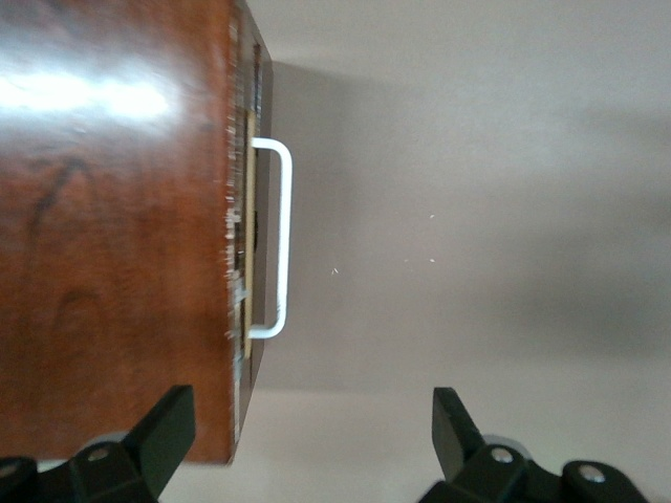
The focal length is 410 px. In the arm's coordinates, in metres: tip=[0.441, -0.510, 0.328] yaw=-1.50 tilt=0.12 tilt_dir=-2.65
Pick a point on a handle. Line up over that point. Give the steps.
Handle: at (284, 242)
Spot straight below the gripper: (316, 252)
Offset right in the picture ≈ -0.024 m
Offset up in the picture ≈ 0.039 m
Picture right, in the arm's axes = (cos(yaw), sin(yaw)) = (cos(-1.50), sin(-1.50)) = (0.071, -0.997)
Picture up, in the arm's axes = (-sin(yaw), cos(yaw)) = (0.997, 0.071)
Move = offset right × picture right + offset up × picture up = -0.024 × (0.071, -0.997) + 0.039 × (0.997, 0.071) = (0.037, 0.027) m
Goal = tip + move = (0.441, -0.510) + (0.037, 0.027) = (0.478, -0.483) m
Distance to move = √(0.037² + 0.027²) = 0.046 m
Lined up before moving (within 0.02 m)? 0.046 ≥ 0.02, so no
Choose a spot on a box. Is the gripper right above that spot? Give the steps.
Box: at (116, 210)
Spot straight below the gripper: (316, 252)
Offset right in the picture ≈ -0.129 m
Offset up in the picture ≈ 0.073 m
Picture right, in the arm's axes = (cos(yaw), sin(yaw)) = (cos(-1.50), sin(-1.50)) = (0.071, -0.997)
Picture up, in the arm's axes = (-sin(yaw), cos(yaw)) = (0.997, 0.071)
Move = offset right × picture right + offset up × picture up = -0.129 × (0.071, -0.997) + 0.073 × (0.997, 0.071) = (0.064, 0.134) m
Goal = tip + move = (0.441, -0.510) + (0.064, 0.134) = (0.505, -0.376) m
Distance to move = √(0.064² + 0.134²) = 0.148 m
Lined up (within 0.02 m)? 0.148 ≥ 0.02, so no
